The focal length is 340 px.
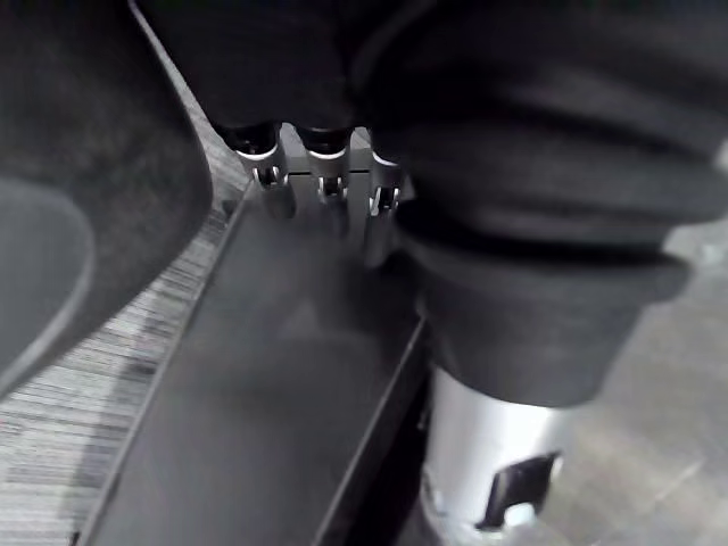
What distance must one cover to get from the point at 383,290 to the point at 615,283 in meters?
0.095

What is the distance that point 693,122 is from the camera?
4.6cm

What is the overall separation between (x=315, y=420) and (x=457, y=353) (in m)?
0.093

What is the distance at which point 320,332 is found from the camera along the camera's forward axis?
0.158 metres

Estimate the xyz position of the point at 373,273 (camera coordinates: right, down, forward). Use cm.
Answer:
(-0.1, -0.6, 15.1)

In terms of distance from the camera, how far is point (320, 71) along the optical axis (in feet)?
0.231

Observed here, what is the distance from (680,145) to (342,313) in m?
0.124

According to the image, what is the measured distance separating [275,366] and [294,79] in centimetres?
13.0

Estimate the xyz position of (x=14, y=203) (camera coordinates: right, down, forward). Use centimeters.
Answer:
(-12.8, -3.0, 11.8)

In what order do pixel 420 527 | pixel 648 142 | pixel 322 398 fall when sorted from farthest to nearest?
pixel 322 398 > pixel 420 527 > pixel 648 142

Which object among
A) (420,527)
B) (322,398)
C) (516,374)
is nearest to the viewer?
(516,374)

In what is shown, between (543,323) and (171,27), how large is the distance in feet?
0.307

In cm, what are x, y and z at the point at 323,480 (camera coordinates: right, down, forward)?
(-2.1, 7.7, 13.6)

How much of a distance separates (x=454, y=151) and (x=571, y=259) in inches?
1.07

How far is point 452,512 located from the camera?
0.323 feet

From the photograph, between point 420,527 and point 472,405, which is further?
point 420,527

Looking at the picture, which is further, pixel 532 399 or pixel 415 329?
pixel 415 329

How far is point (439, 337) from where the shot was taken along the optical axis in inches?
3.01

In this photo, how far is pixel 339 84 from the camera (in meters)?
0.072

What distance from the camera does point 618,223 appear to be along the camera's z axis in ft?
0.184

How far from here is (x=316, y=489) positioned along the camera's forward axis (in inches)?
5.36

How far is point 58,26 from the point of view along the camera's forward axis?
0.113 meters

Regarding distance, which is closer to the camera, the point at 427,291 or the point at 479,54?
the point at 479,54
